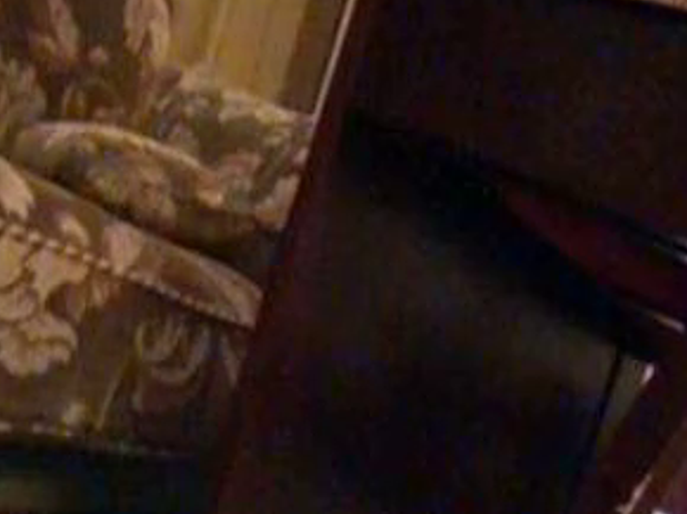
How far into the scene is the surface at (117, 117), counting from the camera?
around 1.66 m
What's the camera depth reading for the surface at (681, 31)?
around 0.58 m
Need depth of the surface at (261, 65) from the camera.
around 3.25 m
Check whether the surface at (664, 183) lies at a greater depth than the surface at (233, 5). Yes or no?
no
